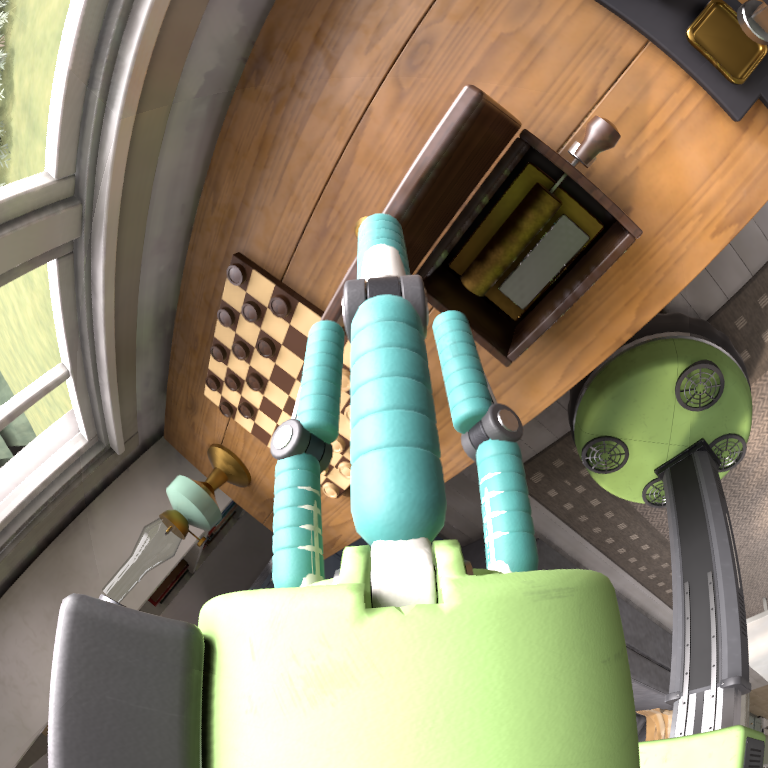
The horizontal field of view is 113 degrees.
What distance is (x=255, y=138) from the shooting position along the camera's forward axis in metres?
0.362

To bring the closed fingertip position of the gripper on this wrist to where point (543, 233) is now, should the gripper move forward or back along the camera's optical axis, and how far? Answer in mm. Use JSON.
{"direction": "forward", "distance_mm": 155}

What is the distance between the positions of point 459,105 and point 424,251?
5.66 inches

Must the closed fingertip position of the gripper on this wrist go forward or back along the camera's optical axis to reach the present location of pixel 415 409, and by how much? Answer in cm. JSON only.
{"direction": "back", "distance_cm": 7.3}

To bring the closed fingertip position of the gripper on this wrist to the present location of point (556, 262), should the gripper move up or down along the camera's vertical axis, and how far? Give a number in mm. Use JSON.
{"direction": "up", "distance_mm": 78}

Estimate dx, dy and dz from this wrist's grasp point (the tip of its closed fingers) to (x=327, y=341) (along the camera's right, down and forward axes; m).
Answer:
(-0.021, 0.007, 0.007)

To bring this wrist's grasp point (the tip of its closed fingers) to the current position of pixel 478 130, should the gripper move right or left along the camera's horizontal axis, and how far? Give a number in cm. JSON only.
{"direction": "right", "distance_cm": 4.5}

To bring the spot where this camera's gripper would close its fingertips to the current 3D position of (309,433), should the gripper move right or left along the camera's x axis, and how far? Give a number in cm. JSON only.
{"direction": "left", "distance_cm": 2.4}

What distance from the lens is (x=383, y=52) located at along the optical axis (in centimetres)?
26.6

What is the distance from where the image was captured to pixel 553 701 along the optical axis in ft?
0.101

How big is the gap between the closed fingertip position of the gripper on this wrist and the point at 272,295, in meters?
0.365

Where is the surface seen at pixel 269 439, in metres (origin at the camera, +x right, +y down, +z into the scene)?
(-0.191, 0.093, 0.630)

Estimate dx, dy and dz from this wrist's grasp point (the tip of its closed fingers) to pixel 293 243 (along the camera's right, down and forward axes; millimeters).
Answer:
(-105, -140, 290)

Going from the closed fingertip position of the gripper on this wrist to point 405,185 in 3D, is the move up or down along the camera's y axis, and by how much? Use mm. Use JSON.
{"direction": "up", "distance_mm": 70}

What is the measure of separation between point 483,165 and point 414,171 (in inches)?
3.44

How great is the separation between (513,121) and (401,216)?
0.340 ft

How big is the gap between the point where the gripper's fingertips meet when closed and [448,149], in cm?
9.0

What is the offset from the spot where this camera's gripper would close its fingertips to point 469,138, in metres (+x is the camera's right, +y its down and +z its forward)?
(0.040, -0.097, 0.029)

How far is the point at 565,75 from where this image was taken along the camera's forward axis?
22.4cm

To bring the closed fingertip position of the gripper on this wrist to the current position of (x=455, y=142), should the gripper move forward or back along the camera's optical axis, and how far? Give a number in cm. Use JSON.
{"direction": "forward", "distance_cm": 2.0}
